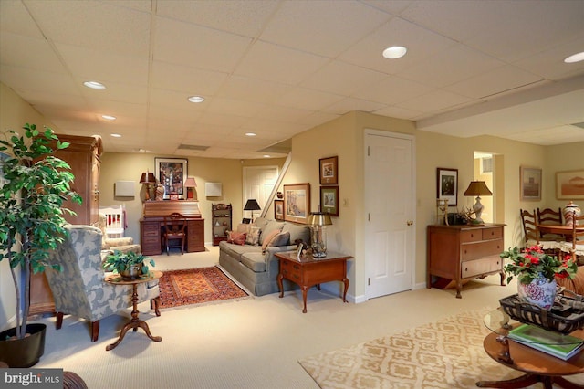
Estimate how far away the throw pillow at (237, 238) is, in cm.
551.0
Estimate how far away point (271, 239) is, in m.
4.617
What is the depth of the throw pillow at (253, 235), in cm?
543.0
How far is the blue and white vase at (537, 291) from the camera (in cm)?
207.7
